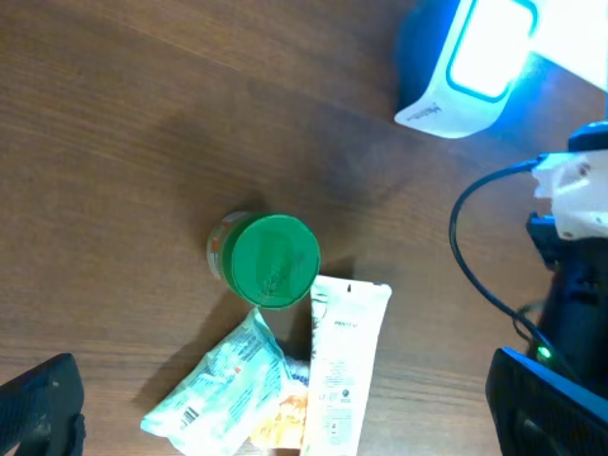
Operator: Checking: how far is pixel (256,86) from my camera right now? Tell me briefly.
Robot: The distance from the camera to pixel (256,86) is 36.4cm.
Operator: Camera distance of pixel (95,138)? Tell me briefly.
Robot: The estimated depth of pixel (95,138) from the camera is 31.1cm.
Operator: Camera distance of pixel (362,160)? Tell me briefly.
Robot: Looking through the camera, pixel (362,160) is about 41.2cm away.
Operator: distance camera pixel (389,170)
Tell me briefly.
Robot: The range from the camera to pixel (389,170) is 42.6cm.
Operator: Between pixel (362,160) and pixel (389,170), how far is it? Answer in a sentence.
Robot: In the real scene, pixel (389,170) and pixel (362,160) are separated by 3.3cm, point to point.
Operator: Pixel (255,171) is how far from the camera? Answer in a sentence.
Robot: Seen from the camera, pixel (255,171) lies at a depth of 36.7cm.
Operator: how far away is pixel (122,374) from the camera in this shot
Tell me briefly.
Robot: The depth at pixel (122,374) is 32.6cm.
